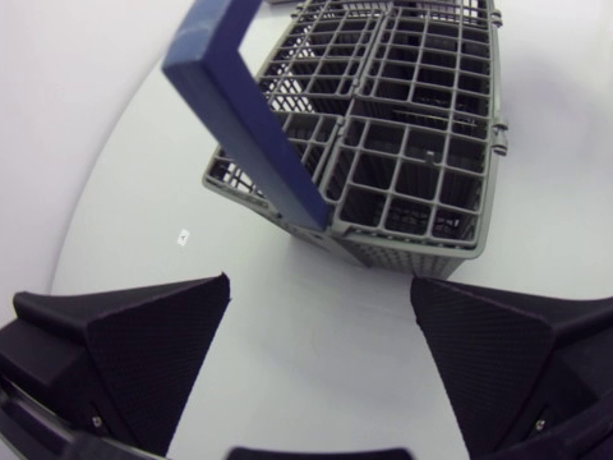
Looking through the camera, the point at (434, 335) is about 8.6 centimetres away.
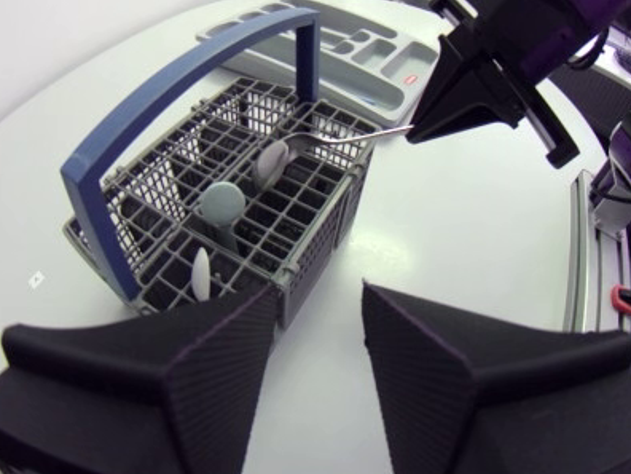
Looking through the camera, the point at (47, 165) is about 39.0 centimetres away.
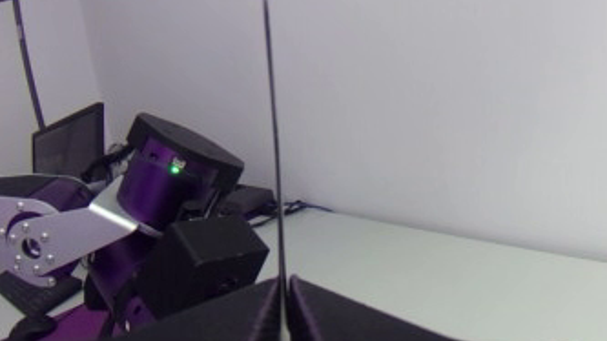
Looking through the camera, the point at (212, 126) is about 143.9 centimetres away.
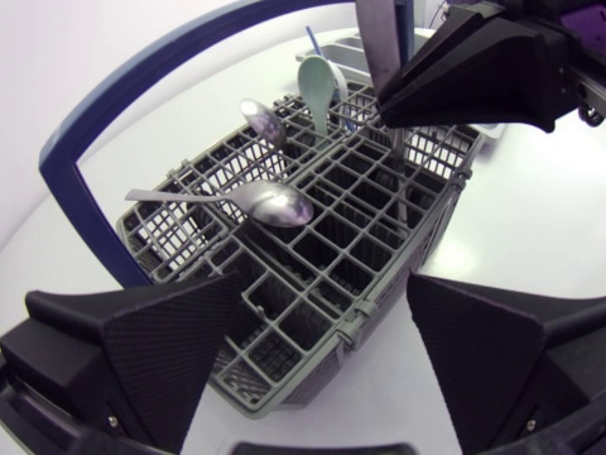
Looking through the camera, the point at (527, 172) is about 28.8 centimetres away.
